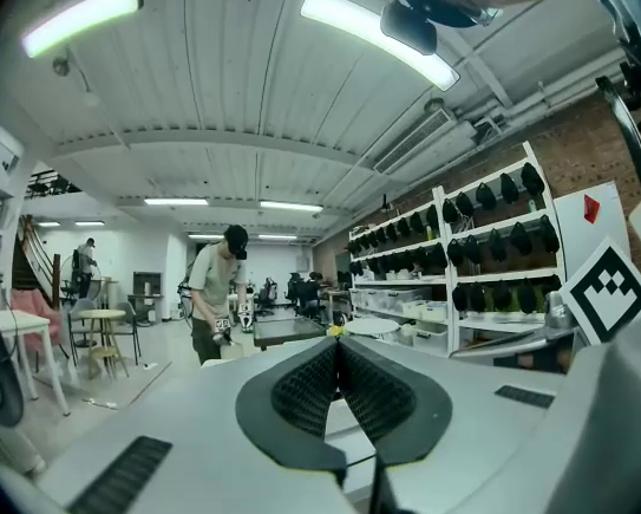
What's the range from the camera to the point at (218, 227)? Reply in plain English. The camera is separated from the point at (218, 227) by 207.0 inches.
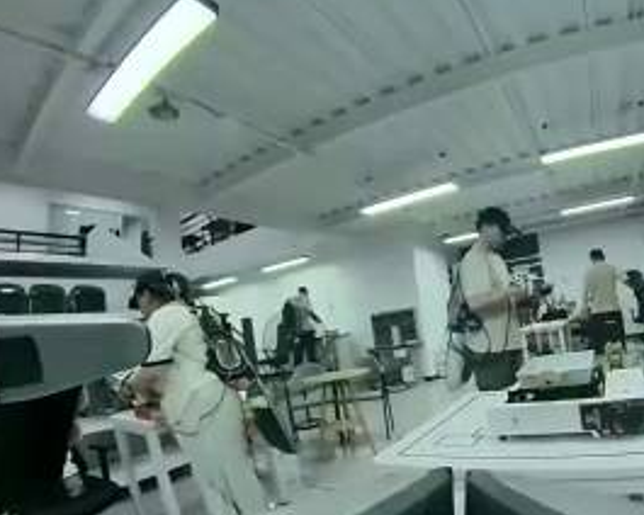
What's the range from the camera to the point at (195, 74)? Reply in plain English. The camera is separated from the point at (195, 74) by 108.7 inches.
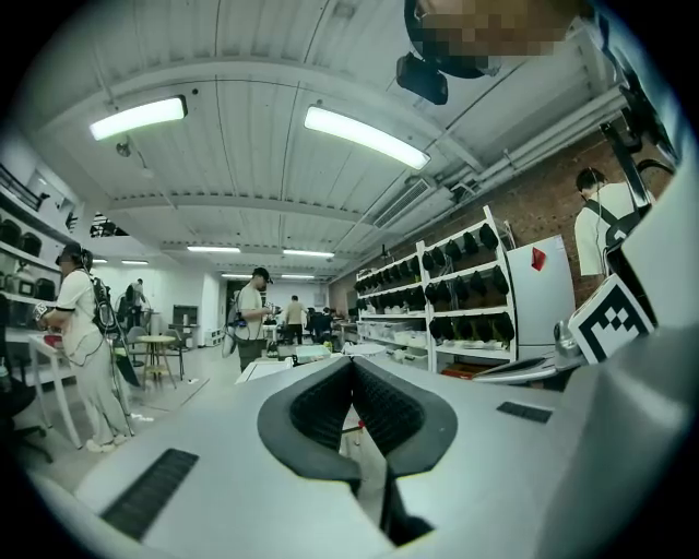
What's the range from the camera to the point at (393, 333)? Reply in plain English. The camera is separated from the point at (393, 333) by 102.5 inches.
